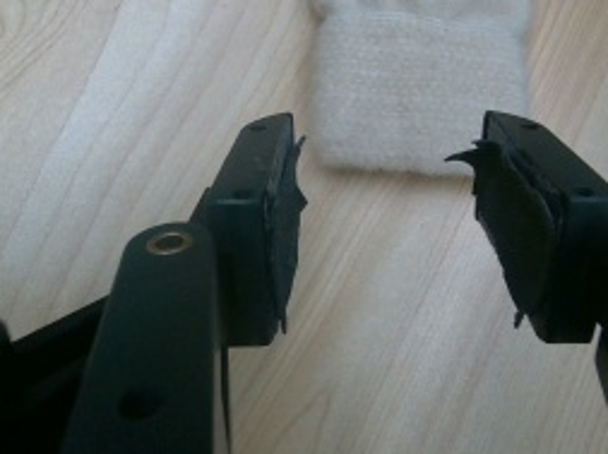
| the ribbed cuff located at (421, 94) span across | 7.6 centimeters |
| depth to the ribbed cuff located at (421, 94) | 17.9 centimeters |
